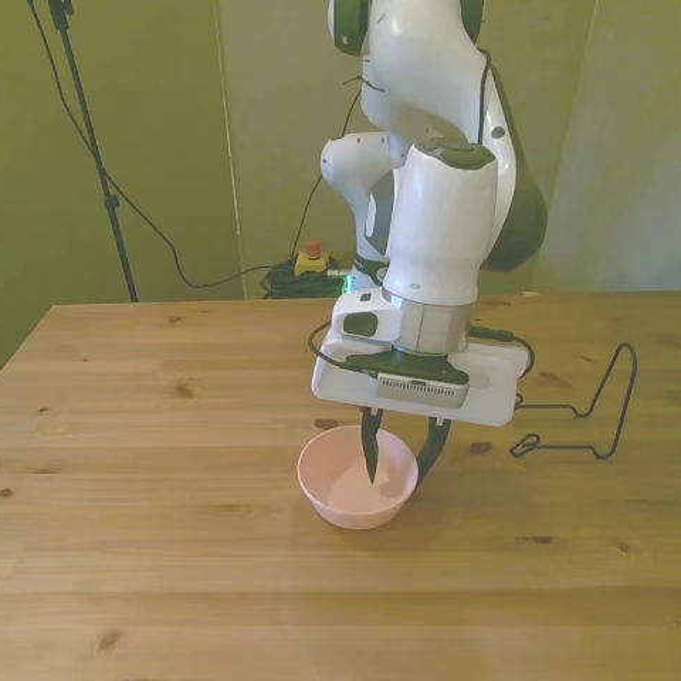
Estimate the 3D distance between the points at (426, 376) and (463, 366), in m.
0.036
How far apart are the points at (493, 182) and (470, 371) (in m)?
0.173
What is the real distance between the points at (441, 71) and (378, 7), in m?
0.108
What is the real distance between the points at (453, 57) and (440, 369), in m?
0.341
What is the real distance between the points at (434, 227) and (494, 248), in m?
0.124
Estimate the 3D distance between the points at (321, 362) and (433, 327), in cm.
11.6
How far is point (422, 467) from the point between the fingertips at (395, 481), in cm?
4.1
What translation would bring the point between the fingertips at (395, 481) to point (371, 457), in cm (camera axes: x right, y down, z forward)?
-2.9, -3.0, -1.9
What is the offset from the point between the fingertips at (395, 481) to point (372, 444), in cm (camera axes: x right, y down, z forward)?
-2.8, -4.5, -2.6
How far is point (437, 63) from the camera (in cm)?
60.8
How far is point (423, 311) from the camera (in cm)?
48.5
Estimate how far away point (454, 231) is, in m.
0.456
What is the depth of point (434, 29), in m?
0.605
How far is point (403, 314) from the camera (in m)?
0.494
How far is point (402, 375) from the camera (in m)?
0.541
